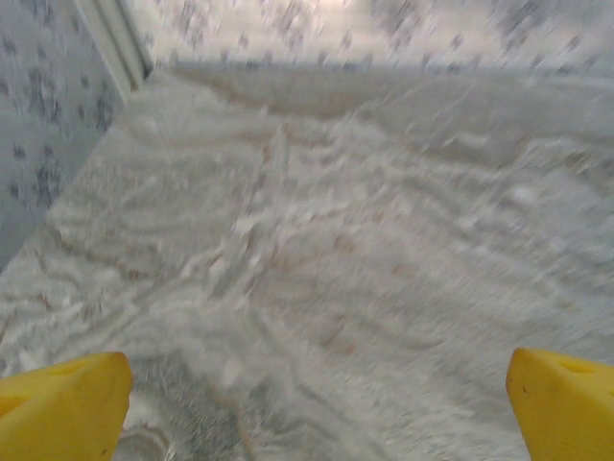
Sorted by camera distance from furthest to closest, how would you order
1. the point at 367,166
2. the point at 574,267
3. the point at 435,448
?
the point at 367,166
the point at 574,267
the point at 435,448

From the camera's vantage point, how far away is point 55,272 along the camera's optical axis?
25.9 cm

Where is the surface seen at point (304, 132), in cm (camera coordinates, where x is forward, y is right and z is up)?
(33.9, -0.6, 8.9)

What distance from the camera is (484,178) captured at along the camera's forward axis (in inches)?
11.46

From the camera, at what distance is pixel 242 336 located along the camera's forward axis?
0.222m

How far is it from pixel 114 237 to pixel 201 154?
102 mm

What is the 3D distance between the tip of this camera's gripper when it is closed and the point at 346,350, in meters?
0.127

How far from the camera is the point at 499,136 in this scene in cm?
32.0

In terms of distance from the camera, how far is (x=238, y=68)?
41.6 cm

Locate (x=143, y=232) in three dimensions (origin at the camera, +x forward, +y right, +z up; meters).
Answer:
(0.277, -0.124, -0.001)

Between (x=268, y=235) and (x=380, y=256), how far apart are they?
0.080 meters

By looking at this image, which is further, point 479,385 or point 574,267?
point 574,267

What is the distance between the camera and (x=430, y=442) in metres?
0.183

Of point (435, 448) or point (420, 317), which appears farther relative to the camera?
point (420, 317)

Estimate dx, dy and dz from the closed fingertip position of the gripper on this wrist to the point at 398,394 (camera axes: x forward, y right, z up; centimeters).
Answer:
(10.5, 4.5, -5.1)

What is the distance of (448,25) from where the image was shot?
1.253ft

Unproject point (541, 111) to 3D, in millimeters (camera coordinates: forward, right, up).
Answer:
(338, 208, 108)

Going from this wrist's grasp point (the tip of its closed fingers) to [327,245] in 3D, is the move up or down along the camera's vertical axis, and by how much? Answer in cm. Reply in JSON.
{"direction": "up", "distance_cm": 2.5}

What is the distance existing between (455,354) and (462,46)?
13.15 inches

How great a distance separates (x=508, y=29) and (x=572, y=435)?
1.368ft

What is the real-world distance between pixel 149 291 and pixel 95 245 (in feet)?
0.212

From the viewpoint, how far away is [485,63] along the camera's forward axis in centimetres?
40.5

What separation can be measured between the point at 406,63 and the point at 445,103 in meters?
0.091

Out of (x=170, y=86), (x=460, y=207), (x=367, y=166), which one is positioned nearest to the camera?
(x=460, y=207)

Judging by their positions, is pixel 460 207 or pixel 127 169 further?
pixel 127 169

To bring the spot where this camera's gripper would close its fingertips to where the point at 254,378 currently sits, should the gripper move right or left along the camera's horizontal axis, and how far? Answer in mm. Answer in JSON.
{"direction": "left", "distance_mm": 33}

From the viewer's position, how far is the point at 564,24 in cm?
36.7
